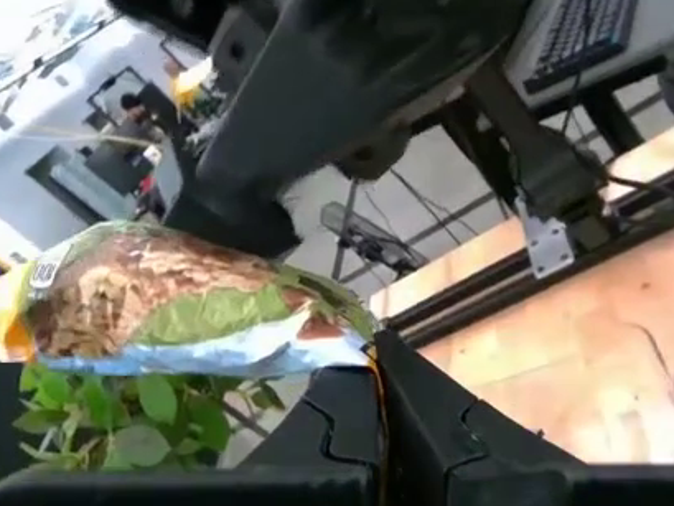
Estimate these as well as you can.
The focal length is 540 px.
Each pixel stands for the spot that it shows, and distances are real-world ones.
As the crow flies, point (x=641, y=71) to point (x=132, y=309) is 92.3 centimeters.
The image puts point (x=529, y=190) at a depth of 62.2 centimeters.
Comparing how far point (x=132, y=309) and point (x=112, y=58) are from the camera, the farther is point (x=112, y=58).
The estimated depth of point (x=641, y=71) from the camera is 82.6 centimeters.
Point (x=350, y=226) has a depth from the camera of 240.1 centimeters.
